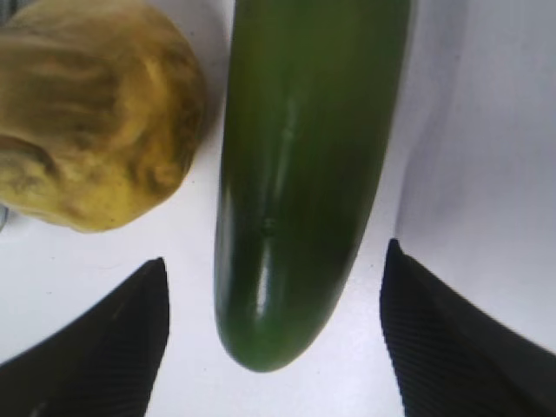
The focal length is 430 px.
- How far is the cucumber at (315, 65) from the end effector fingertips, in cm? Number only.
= 6.0
